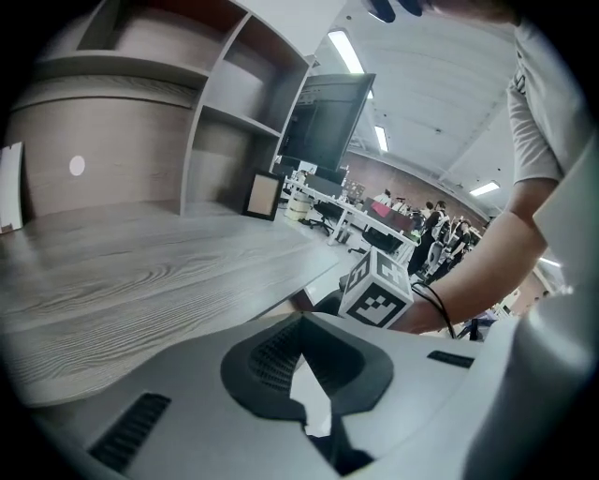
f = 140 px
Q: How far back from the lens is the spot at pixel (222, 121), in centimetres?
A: around 31.5 centimetres
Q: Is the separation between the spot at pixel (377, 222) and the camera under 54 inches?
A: no
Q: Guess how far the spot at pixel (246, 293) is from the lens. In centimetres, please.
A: around 19.7 centimetres
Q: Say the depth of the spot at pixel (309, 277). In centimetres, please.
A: around 28.6 centimetres
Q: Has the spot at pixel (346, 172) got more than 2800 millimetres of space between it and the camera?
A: no
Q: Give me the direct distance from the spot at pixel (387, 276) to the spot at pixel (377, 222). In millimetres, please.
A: around 2149 millimetres
